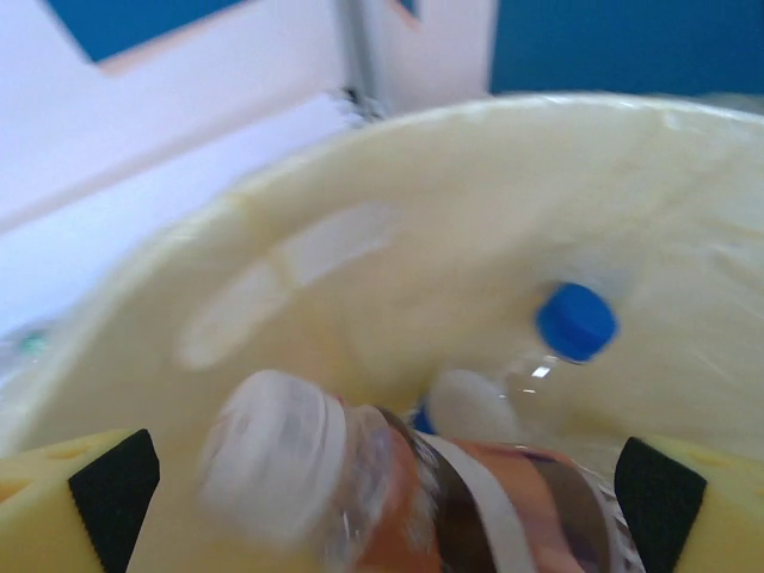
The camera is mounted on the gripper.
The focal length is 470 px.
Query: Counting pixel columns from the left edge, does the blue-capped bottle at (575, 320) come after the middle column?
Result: yes
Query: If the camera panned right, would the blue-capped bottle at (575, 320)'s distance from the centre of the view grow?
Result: no
